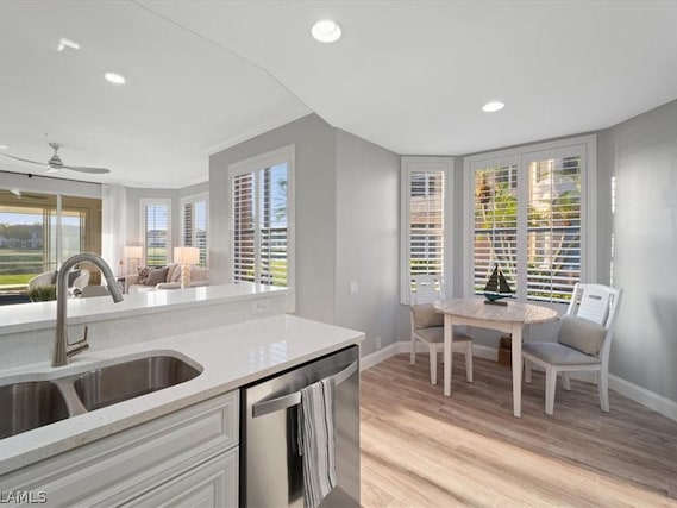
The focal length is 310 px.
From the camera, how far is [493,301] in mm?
3049

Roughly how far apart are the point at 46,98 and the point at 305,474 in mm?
4179

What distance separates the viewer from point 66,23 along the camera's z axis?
203 cm

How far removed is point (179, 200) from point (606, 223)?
26.6 ft

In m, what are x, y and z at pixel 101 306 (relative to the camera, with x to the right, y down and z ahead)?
(-1.06, 0.23, 1.39)

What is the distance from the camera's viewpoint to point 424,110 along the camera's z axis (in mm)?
2648

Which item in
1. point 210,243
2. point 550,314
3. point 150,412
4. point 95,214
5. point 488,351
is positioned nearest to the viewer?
point 150,412

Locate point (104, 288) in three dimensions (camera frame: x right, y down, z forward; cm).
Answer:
(-172, 25, 229)

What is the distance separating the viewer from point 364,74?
2.12m

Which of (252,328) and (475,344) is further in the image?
(475,344)

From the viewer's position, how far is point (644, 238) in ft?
8.43

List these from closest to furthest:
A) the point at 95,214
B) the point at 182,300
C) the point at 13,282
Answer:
1. the point at 182,300
2. the point at 13,282
3. the point at 95,214

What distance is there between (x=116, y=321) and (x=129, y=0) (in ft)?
5.93

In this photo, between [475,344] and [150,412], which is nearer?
[150,412]

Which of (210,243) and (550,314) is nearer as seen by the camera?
(550,314)

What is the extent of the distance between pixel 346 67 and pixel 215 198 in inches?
132

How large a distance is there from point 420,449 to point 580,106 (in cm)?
295

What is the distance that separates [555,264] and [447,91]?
7.21ft

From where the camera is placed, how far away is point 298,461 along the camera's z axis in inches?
46.4

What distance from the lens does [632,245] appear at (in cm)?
268

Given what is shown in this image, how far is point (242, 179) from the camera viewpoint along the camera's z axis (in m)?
4.18

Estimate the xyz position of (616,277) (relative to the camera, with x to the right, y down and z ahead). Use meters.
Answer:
(2.62, 0.22, 2.86)

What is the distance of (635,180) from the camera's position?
2667 mm
